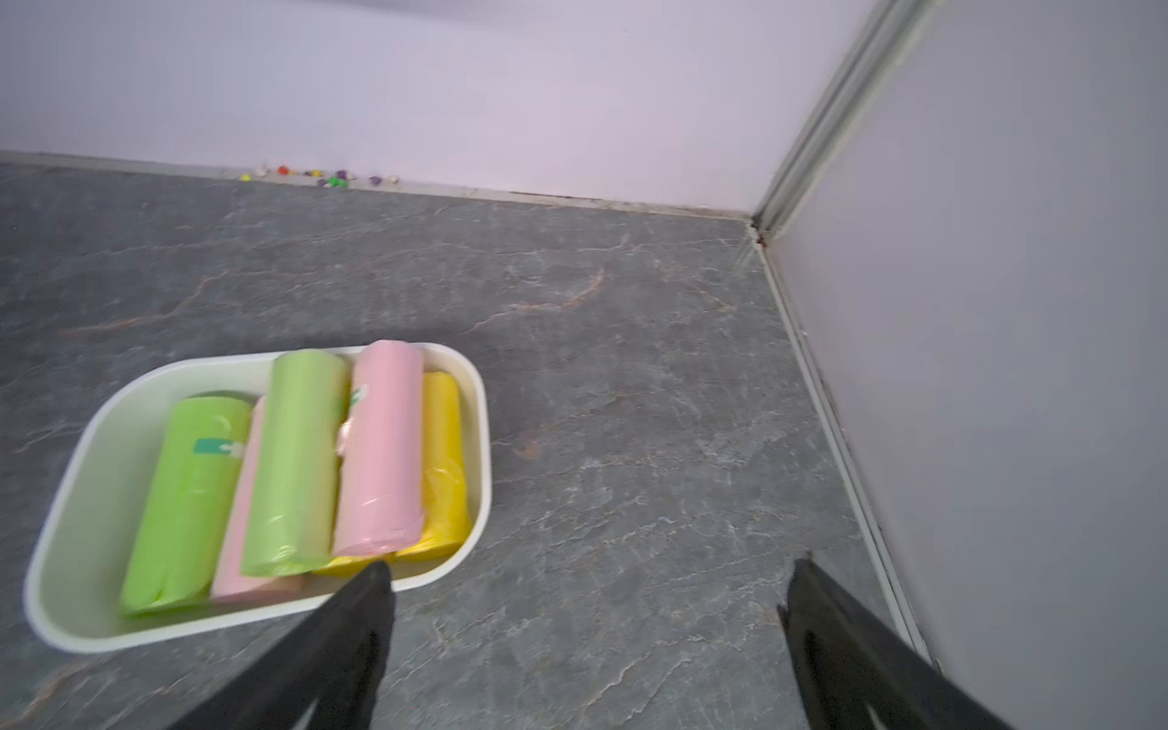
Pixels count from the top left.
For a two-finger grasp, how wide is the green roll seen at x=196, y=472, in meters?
0.052m.

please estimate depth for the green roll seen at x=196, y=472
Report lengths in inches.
10.9in.

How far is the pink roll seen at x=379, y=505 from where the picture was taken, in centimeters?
24.9cm.

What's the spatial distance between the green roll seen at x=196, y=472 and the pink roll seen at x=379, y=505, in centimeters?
14.1cm.

